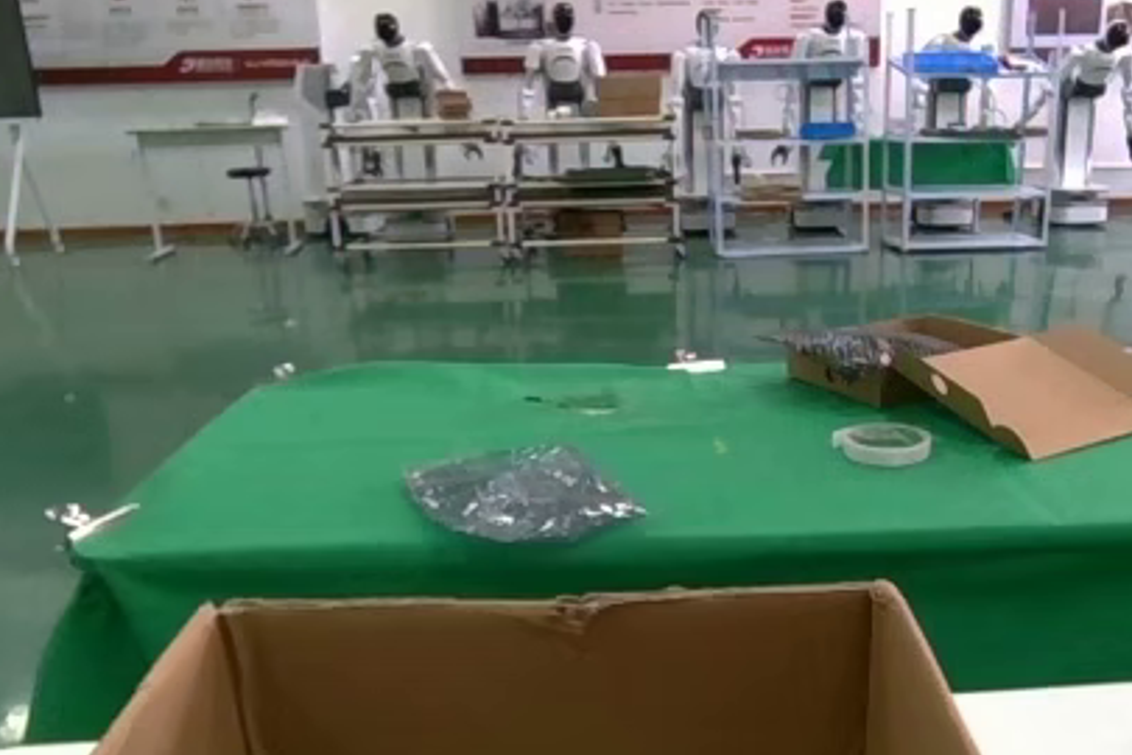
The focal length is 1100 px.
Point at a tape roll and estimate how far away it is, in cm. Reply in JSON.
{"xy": [879, 440], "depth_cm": 108.1}
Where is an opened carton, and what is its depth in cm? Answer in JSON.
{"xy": [1027, 384], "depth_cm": 116.3}
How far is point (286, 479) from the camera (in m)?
0.997
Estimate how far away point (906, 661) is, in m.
0.350
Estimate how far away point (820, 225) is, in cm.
660.6
